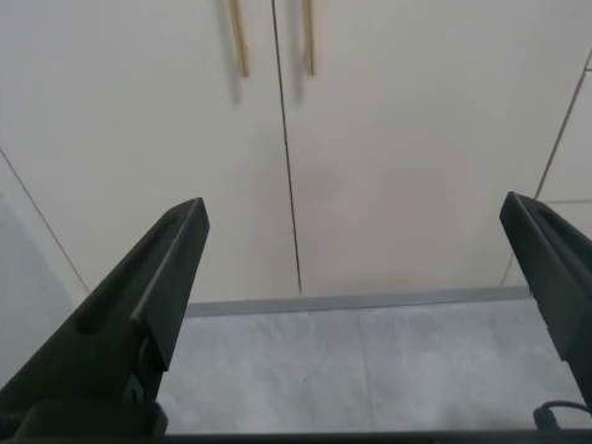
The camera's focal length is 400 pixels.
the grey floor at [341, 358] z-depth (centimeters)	78
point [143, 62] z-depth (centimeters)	49
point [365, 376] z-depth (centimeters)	74
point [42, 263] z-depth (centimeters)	70
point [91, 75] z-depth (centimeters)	50
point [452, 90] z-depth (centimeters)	51
